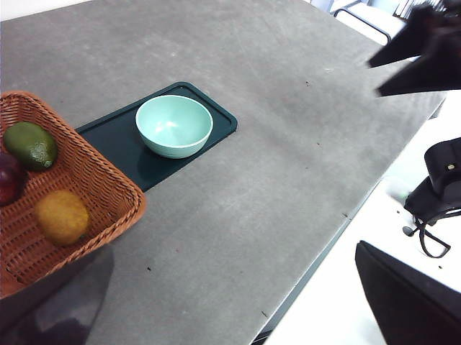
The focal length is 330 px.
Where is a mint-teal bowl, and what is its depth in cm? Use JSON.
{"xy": [174, 126], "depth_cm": 57.9}
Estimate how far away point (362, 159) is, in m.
0.634
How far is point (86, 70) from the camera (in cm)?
64.1
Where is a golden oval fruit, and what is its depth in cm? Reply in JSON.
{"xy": [62, 216], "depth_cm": 38.7}
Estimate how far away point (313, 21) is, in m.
0.968
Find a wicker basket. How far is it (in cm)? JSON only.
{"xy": [109, 187], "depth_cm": 43.7}
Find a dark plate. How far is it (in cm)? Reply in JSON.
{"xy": [116, 137], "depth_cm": 55.0}
